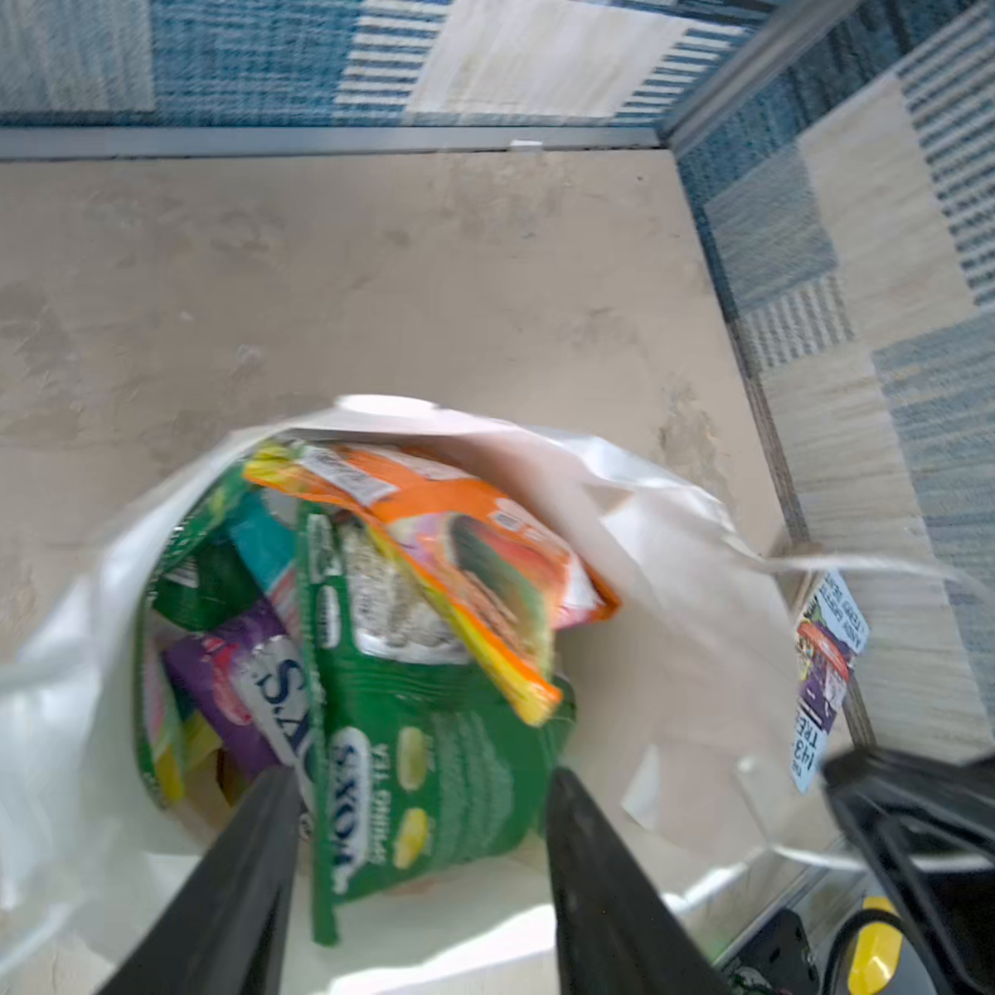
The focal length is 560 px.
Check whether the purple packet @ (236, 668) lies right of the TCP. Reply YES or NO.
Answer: NO
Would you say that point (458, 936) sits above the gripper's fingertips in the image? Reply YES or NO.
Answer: NO.
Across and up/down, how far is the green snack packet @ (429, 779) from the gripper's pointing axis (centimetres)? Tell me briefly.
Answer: It's 0.6 centimetres right and 8.6 centimetres down.
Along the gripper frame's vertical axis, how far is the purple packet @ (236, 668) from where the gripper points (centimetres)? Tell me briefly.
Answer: It's 8.0 centimetres down in the gripper's frame.
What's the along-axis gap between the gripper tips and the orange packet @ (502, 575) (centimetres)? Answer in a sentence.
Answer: The remaining forward travel before the fingers are even with the orange packet @ (502, 575) is 8.8 centimetres.
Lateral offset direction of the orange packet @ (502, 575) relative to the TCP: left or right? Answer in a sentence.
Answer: In this image, the orange packet @ (502, 575) sits on the gripper's right.
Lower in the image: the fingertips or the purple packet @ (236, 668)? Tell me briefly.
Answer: In the image, the fingertips appear lower than the purple packet @ (236, 668).
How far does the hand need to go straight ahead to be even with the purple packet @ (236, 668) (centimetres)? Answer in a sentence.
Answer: Projected onto the approach axis, the distance from the fingertips to the purple packet @ (236, 668) comes to 11.3 centimetres.
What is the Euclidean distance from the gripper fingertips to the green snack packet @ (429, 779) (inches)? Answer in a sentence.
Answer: Right now, the green snack packet @ (429, 779) is 4.3 inches from the gripper tips.
